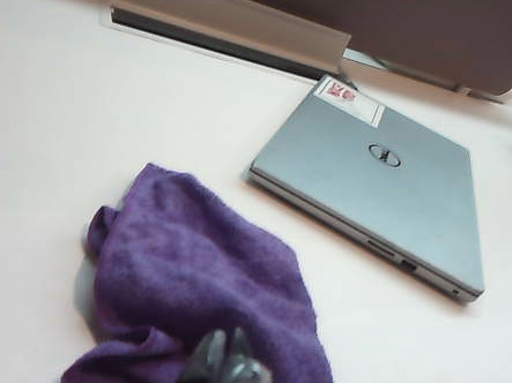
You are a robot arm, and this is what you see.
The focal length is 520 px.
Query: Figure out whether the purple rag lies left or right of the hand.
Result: Left.
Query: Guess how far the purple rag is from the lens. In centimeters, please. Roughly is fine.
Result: 31 centimetres.
